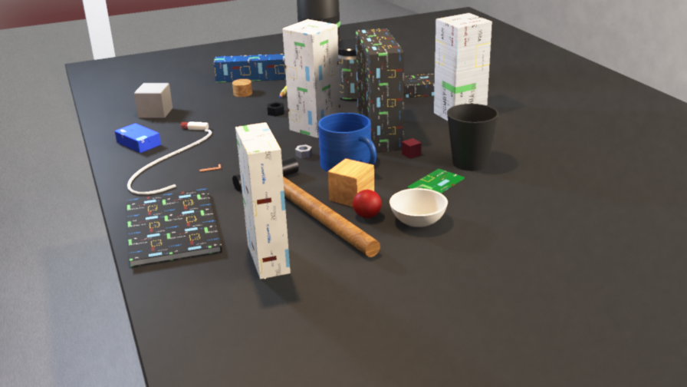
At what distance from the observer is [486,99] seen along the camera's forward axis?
147.4 cm

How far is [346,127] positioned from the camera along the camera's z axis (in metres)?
1.34

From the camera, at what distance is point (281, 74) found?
67.50 inches

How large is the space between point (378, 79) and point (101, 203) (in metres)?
0.49

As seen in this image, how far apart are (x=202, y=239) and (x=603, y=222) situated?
580 millimetres

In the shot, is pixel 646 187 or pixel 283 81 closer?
pixel 646 187

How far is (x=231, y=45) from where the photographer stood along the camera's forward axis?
196.3 centimetres

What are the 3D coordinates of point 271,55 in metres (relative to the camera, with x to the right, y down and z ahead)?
(-0.160, -0.306, 1.722)

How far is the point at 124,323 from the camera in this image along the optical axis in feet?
7.62

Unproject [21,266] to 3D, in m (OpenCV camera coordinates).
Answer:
(-1.095, 0.246, 2.627)

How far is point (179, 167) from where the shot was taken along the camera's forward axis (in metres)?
1.34

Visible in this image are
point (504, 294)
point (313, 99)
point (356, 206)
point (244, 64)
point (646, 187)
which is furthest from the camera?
point (244, 64)

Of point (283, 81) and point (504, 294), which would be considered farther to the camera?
point (283, 81)

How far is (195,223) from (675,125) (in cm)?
89.3

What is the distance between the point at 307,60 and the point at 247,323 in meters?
0.58

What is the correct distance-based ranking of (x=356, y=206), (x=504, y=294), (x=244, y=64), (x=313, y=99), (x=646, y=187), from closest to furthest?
(x=504, y=294)
(x=356, y=206)
(x=646, y=187)
(x=313, y=99)
(x=244, y=64)

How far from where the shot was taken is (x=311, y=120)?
1420mm

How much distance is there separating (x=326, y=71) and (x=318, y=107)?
0.222ft

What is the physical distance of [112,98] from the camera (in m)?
1.65

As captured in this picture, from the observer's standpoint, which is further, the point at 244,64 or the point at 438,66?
the point at 244,64

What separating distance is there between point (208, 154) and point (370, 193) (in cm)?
37.7

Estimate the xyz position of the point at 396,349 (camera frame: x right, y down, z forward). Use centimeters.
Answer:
(6.0, 17.9, 88.8)

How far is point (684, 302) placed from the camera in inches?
37.34
